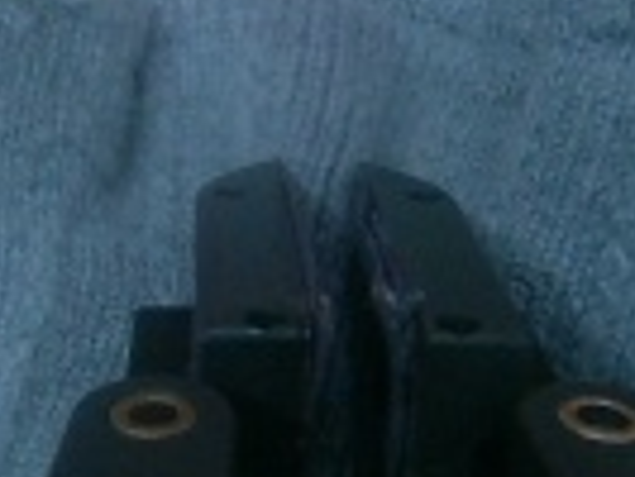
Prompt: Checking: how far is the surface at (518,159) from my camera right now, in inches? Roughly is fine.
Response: 4 inches

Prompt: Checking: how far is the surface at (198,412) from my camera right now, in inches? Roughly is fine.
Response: 3 inches

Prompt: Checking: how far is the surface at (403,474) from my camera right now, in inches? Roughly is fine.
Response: 3 inches

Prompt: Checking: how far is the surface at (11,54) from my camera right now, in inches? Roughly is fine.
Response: 4 inches

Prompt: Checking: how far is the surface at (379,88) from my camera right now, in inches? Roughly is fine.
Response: 4 inches

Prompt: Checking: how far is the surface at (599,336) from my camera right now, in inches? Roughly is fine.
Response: 4 inches

